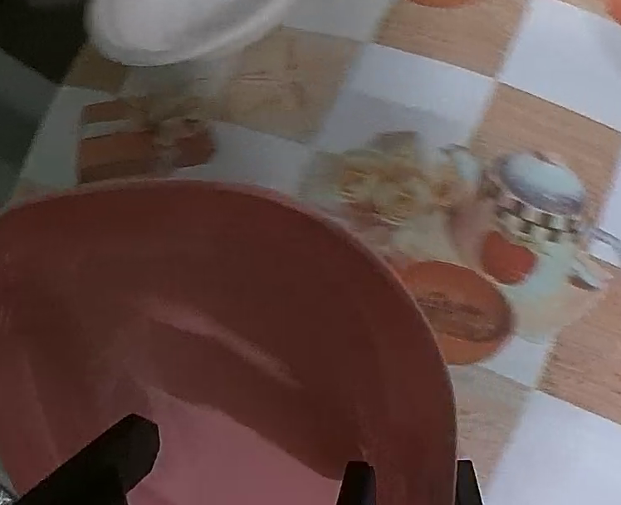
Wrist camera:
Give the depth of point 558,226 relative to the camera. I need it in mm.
About 208 mm.

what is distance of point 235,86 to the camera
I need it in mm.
Approximately 271 mm.

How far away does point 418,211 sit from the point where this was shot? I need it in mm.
About 228 mm from the camera.

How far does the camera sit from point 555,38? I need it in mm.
Depth: 226 mm.

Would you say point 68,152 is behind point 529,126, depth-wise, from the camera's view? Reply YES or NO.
YES.

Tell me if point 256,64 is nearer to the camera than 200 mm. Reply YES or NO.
NO.

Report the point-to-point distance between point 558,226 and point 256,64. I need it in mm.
It's about 177 mm.

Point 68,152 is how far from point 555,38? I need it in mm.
Somewhere around 289 mm.

